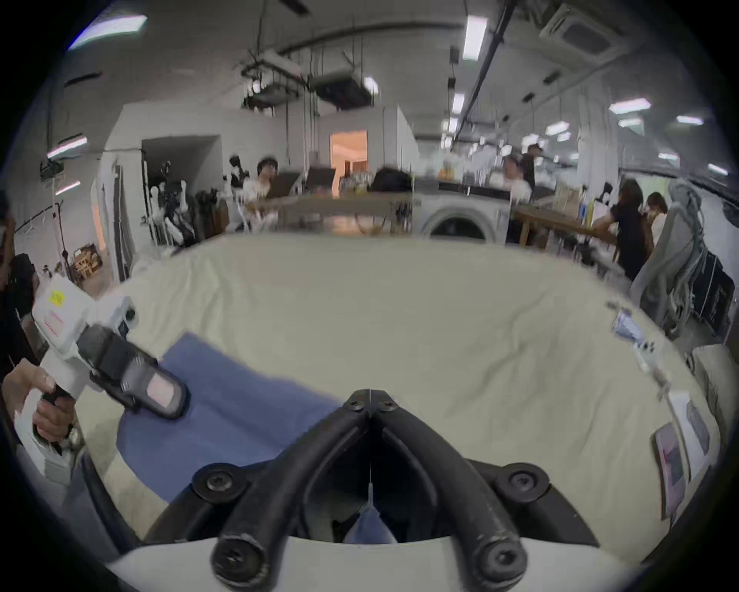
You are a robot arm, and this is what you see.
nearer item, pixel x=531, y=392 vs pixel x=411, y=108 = pixel x=531, y=392
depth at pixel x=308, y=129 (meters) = 4.753
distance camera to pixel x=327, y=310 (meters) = 0.389
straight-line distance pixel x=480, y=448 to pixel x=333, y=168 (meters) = 1.778
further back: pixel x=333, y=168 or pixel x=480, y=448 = pixel x=333, y=168
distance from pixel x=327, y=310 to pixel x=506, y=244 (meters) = 1.239
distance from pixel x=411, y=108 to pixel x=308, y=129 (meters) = 3.534
